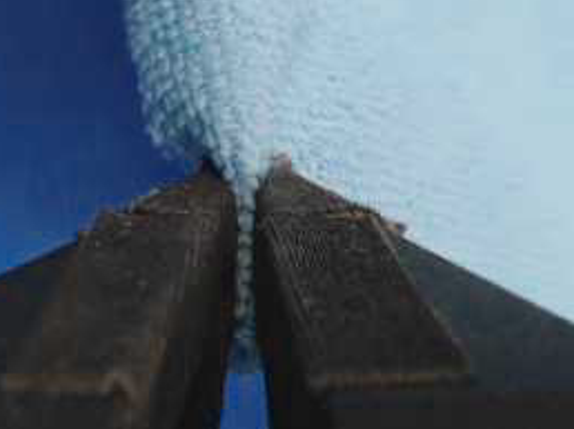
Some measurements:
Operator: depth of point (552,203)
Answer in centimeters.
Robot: About 23.7 cm.
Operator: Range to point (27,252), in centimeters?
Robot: About 23.7 cm.
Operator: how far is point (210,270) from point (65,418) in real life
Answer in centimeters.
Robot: About 4.2 cm.
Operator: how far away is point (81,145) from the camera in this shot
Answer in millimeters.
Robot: About 238 mm.
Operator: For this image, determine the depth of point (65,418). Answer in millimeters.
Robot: About 90 mm.
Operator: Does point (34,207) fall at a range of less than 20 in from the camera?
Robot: Yes.
